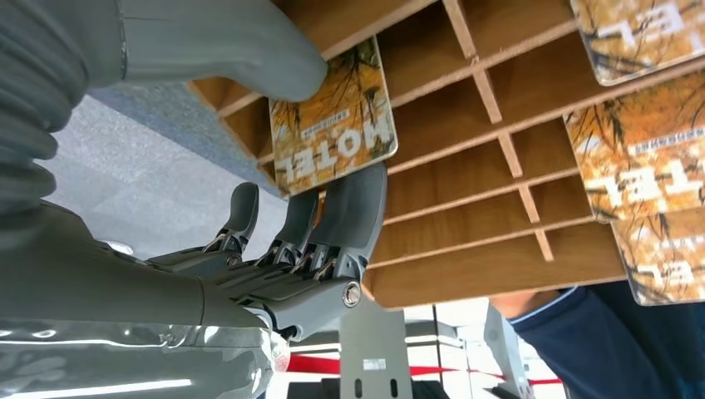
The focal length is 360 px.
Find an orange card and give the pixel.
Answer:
[332, 128]

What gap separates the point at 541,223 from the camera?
143 millimetres

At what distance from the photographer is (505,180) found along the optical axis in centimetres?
13.6
